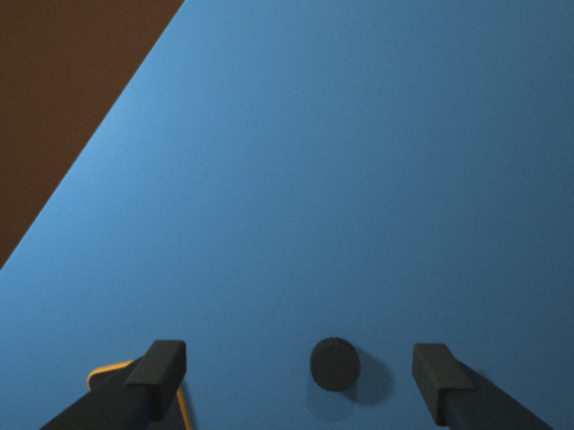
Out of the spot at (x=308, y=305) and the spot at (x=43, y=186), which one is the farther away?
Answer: spot at (x=43, y=186)
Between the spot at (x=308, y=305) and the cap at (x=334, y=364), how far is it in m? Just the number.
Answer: 0.052
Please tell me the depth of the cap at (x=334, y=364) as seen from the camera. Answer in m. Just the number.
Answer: 0.395
